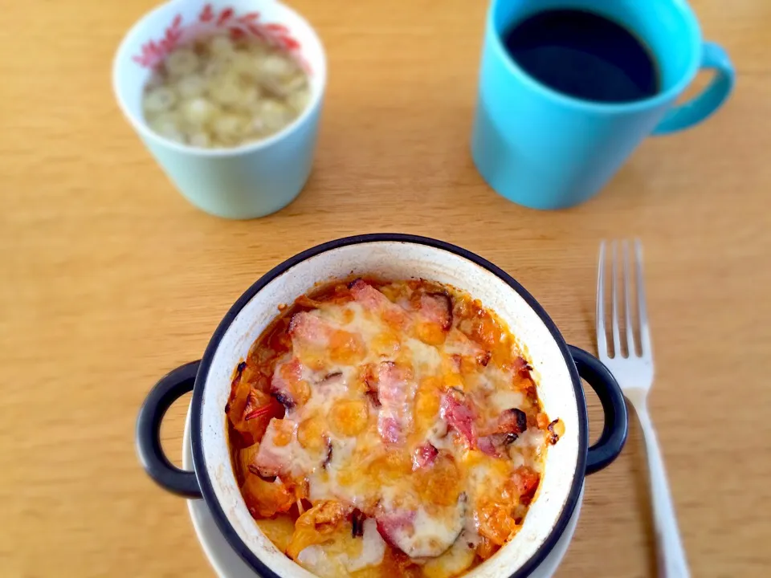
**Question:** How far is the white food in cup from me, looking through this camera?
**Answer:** 38.4 centimeters

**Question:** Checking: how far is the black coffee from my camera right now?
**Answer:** 37.6 centimeters

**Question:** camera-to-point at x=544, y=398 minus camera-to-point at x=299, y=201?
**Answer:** -6.4 centimeters

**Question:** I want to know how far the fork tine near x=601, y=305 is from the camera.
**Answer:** 39.2 centimeters

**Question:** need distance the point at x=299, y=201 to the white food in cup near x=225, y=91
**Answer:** 5.6 centimeters

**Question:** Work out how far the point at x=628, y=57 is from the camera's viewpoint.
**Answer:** 37.6 centimeters

